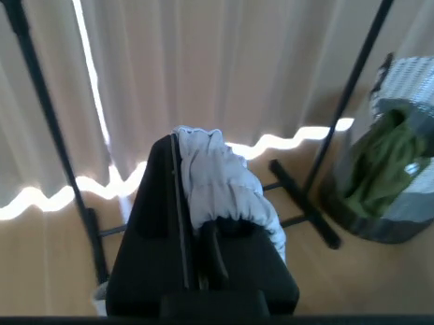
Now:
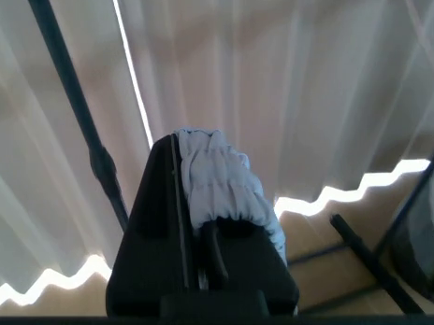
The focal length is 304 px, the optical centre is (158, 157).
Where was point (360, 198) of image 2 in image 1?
[295, 146]
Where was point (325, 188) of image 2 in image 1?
[264, 136]
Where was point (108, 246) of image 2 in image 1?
[47, 177]
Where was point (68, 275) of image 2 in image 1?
[0, 206]
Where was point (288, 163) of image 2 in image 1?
[228, 101]
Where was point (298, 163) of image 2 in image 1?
[238, 103]
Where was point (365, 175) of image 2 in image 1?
[300, 128]
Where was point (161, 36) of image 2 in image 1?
out of view
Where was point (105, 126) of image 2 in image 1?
[39, 25]
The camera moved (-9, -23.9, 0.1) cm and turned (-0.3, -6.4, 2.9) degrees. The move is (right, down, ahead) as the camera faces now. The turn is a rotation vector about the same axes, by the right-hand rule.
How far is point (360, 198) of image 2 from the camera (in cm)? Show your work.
Same point in image 1: (295, 146)
Lens distortion: small
Corrected for the turn = (295, 146) rotated by (0.3, 6.4, -2.9) degrees = (337, 135)
Shift in y = 135 - 198 = -63 px
Pixels from centre = 135 - 157 = -22 px
Depth = (focal length * move down - pixels from centre * move ahead) / shift = (304 * (-23.9) - (-22) * 0.1) / (-63) = (-7265.6 - (-2.2)) / (-63) = -7263.4 / (-63) = 115.3 cm
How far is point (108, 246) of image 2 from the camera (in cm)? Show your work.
Same point in image 1: (47, 177)
Lens distortion: small
Corrected for the turn = (47, 177) rotated by (0.3, 6.4, -2.9) degrees = (85, 179)
Shift in y = 179 - 246 = -67 px
Pixels from centre = 179 - 157 = 22 px
Depth = (focal length * move down - pixels from centre * move ahead) / shift = (304 * (-23.9) - 22 * 0.1) / (-67) = (-7265.6 - 2.2) / (-67) = -7267.8 / (-67) = 108.5 cm
